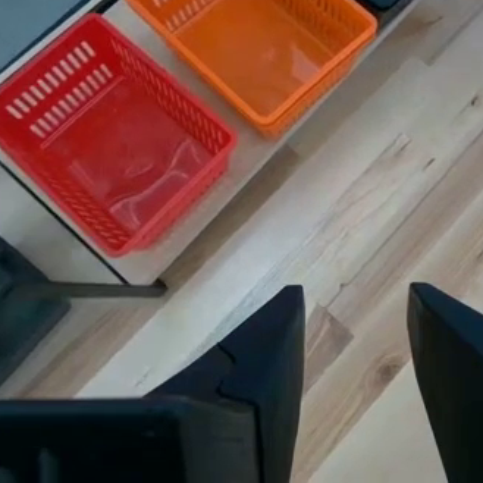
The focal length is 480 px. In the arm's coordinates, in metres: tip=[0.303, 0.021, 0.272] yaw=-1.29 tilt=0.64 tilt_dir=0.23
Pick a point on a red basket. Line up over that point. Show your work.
Red basket: pixel (106, 131)
Spot straight below the gripper: (312, 350)
Offset right in the image: about -0.166 m
Offset up in the image: about 0.167 m
Image right, in the arm's axes = (cos(yaw), sin(yaw)) = (cos(-1.29), sin(-1.29)) = (0.277, -0.961)
Image up, in the arm's axes = (-sin(yaw), cos(yaw)) = (0.961, 0.277)
Move = offset right * image right + offset up * image up = -0.166 * (0.277, -0.961) + 0.167 * (0.961, 0.277) = (0.115, 0.206) m
New position = tip + move = (0.303, 0.021) + (0.115, 0.206) = (0.418, 0.227) m
Length of the move = sqrt(0.115^2 + 0.206^2) = 0.236 m
Lined up to begin with (within 0.02 m)? 0.236 >= 0.02, so no
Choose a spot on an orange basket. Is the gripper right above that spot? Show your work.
Orange basket: pixel (263, 25)
Spot straight below the gripper: (312, 350)
Offset right in the image: about -0.043 m
Offset up in the image: about 0.262 m
Image right, in the arm's axes = (cos(yaw), sin(yaw)) = (cos(-1.29), sin(-1.29)) = (0.277, -0.961)
Image up, in the arm's axes = (-sin(yaw), cos(yaw)) = (0.961, 0.277)
Move = offset right * image right + offset up * image up = -0.043 * (0.277, -0.961) + 0.262 * (0.961, 0.277) = (0.240, 0.114) m
New position = tip + move = (0.303, 0.021) + (0.240, 0.114) = (0.543, 0.135) m
Length of the move = sqrt(0.240^2 + 0.114^2) = 0.266 m
Lined up (within 0.02 m)? 0.266 >= 0.02, so no
